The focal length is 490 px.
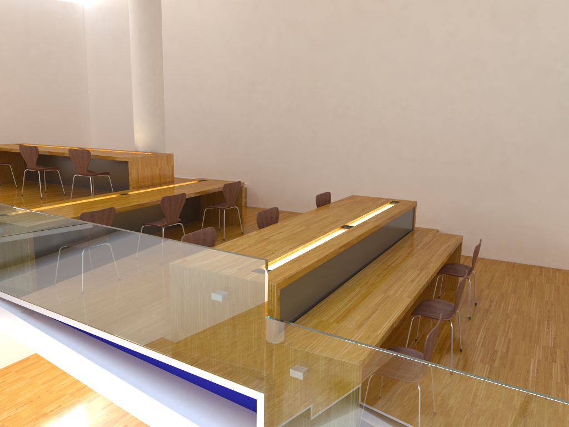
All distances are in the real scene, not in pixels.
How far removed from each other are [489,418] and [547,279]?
4.27 m

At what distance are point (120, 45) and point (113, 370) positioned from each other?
7.18 metres

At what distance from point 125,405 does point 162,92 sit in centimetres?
464

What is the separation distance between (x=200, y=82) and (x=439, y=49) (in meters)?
3.92

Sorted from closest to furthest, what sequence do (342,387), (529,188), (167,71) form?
(342,387) < (529,188) < (167,71)

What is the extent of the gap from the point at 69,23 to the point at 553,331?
9.12 metres

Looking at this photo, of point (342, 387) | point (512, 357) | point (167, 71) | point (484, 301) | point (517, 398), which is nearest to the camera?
point (517, 398)

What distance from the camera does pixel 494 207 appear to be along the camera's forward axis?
21.1 feet

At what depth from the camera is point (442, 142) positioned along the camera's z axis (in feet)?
21.6

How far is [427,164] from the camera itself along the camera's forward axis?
674 cm

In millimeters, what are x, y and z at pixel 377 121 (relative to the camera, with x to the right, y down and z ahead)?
(1316, -1301, 6969)

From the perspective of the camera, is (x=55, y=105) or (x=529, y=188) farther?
(x=55, y=105)

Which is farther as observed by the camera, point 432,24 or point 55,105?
point 55,105

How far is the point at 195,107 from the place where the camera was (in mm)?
8444

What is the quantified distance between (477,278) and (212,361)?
3.89 metres

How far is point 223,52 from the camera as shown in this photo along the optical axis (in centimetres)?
799

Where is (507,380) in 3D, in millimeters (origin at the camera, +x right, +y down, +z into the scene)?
(1599, 1192, 3531)

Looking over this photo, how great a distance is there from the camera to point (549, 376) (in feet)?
11.8

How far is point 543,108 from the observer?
235 inches

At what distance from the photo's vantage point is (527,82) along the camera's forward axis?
6.01 meters

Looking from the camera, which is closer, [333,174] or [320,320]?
[320,320]

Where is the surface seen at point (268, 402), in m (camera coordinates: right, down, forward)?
(-0.09, 1.05, 2.74)

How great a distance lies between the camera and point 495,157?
20.7 ft
